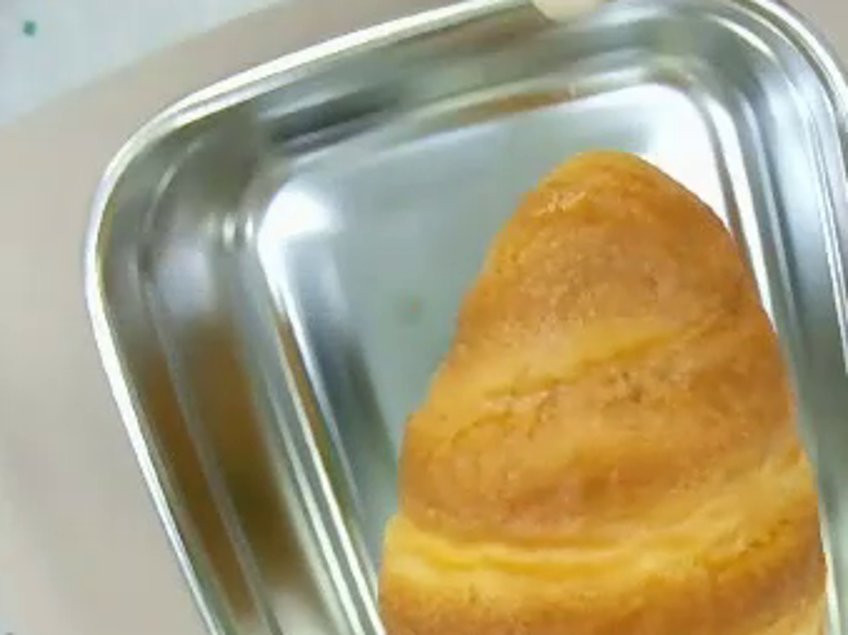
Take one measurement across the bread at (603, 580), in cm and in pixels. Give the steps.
Actual size ≈ 5.3 cm
Opposite edges: (381, 580), (824, 580)
Size in the image = 824 − 381 = 443 px
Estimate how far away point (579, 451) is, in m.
0.096
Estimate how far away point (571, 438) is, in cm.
9.7
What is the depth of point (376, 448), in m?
0.205
